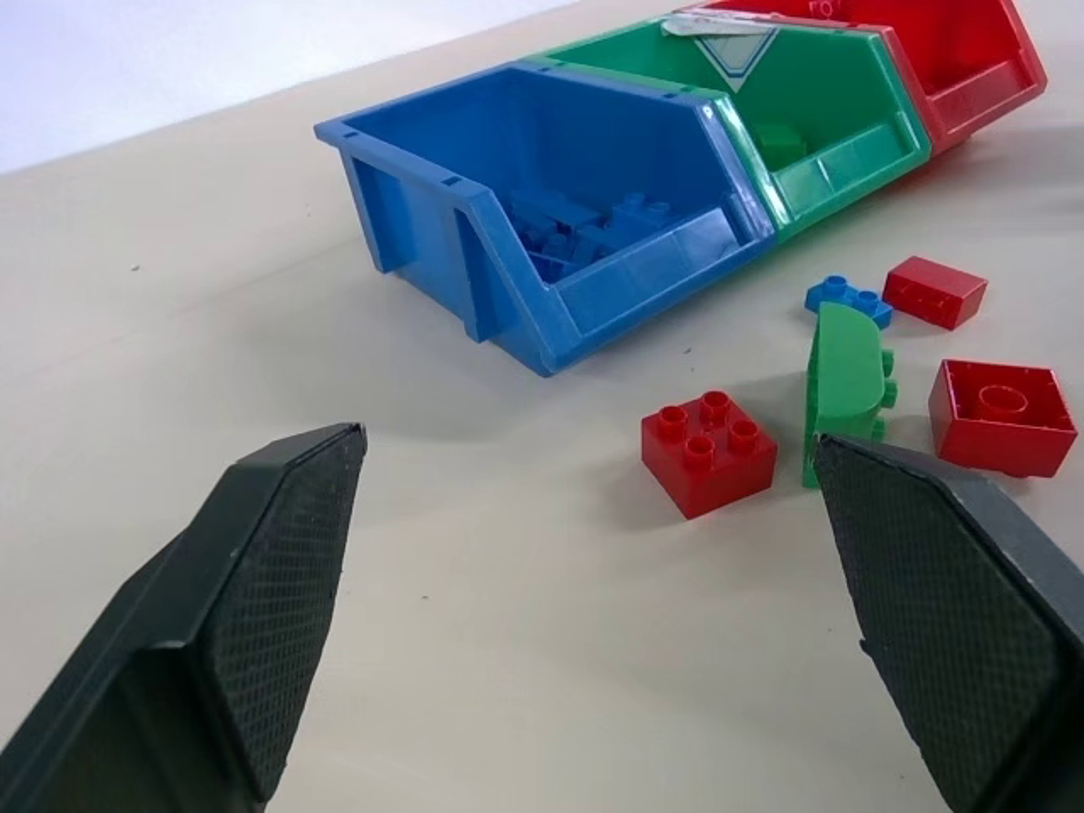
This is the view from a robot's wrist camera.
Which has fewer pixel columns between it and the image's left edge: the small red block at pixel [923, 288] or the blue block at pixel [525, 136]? the blue block
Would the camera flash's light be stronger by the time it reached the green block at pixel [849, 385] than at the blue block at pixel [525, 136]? yes
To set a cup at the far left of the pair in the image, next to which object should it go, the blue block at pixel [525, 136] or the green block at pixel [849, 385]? the blue block
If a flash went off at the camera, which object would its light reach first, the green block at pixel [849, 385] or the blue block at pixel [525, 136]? the green block
